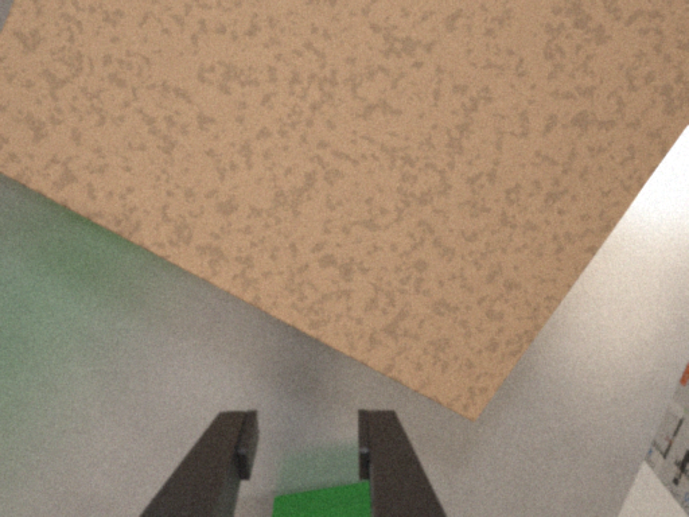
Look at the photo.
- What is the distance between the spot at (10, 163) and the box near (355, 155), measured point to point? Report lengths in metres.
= 0.129
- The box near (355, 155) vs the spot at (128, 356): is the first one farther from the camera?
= no
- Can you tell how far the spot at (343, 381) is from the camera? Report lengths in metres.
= 0.297
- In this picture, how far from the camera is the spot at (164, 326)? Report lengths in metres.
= 0.287
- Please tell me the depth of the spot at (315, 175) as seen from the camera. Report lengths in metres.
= 0.244
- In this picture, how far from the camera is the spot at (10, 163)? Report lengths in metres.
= 0.240
